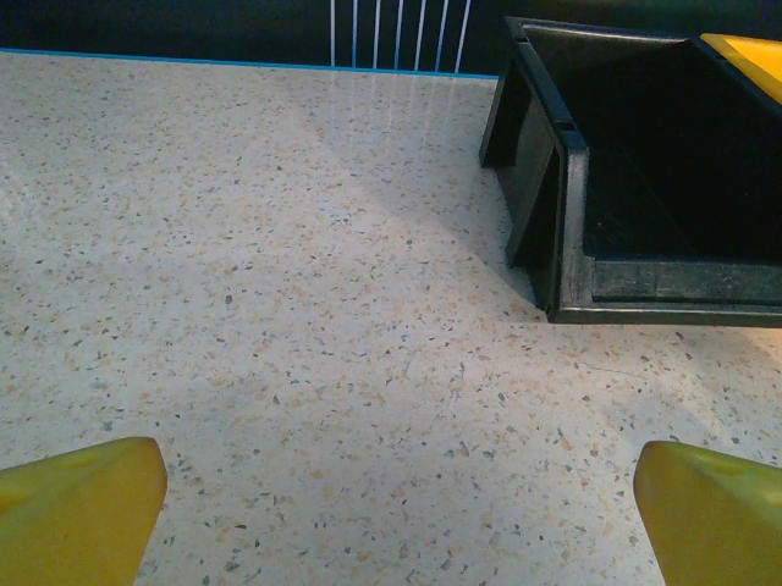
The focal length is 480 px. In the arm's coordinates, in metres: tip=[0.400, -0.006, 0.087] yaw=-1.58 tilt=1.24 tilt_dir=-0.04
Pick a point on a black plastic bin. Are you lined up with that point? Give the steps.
Black plastic bin: pixel (633, 147)
Where the gripper would land, going straight down: (372, 570)
Offset right in the image ≈ 0.166 m
Offset up in the image ≈ 0.258 m
Image right, in the arm's axes = (cos(yaw), sin(yaw)) = (cos(-1.58), sin(-1.58)) = (-0.009, -1.000)
Image up, in the arm's axes = (-sin(yaw), cos(yaw)) = (1.000, -0.009)
Move = offset right × image right + offset up × image up = 0.166 × (-0.009, -1.000) + 0.258 × (1.000, -0.009) = (0.257, -0.168) m
New position = tip + move = (0.400, -0.006) + (0.257, -0.168) = (0.657, -0.174) m
Distance to move = √(0.257² + (-0.168)²) = 0.307 m
Lined up (within 0.02 m)? 0.307 ≥ 0.02, so no
